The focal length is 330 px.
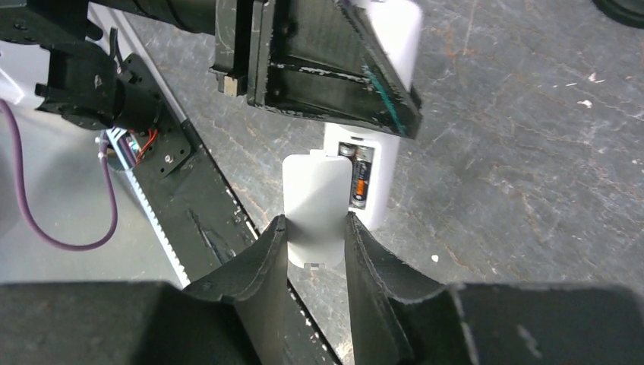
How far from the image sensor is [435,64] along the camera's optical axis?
1.161 ft

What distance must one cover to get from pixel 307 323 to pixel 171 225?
22.6 centimetres

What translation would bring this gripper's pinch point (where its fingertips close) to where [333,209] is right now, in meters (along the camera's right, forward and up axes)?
(0.007, -0.005, 0.006)

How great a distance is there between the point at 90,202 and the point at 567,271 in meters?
0.618

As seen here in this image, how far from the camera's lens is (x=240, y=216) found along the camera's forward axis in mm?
414

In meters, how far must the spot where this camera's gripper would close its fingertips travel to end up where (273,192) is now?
0.259

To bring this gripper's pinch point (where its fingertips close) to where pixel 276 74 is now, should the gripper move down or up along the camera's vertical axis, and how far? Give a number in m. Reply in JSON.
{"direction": "up", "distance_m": 0.070}

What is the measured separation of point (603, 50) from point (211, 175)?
0.444 meters

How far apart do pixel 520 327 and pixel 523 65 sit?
0.372 m

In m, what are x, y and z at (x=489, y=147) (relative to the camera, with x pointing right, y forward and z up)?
(0.170, 0.329, 0.035)

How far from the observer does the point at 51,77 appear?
0.323 metres

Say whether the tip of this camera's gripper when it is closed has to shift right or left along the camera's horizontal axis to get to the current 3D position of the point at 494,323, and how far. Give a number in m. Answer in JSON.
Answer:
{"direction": "right", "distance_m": 0.018}

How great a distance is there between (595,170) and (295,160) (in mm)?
310

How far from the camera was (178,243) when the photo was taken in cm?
43.6

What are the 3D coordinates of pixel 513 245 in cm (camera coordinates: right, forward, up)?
(18.7, 31.5, -6.0)

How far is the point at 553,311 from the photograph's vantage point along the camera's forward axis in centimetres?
3.2

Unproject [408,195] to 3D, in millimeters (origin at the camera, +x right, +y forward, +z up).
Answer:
(94, 351, -13)

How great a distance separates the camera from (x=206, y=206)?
43.0cm

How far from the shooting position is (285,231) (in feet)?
0.412

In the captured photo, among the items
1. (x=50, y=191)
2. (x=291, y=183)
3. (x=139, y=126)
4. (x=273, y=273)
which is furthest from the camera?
(x=50, y=191)

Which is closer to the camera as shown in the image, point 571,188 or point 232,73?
point 232,73

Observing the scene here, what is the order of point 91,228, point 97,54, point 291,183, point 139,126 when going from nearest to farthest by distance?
point 291,183 < point 97,54 < point 139,126 < point 91,228

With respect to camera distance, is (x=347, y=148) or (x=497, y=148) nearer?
(x=347, y=148)

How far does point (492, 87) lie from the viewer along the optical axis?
1.094 ft

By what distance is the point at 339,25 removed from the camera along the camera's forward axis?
0.494 ft

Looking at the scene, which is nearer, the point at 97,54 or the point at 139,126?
the point at 97,54

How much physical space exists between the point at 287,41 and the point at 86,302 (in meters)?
0.148
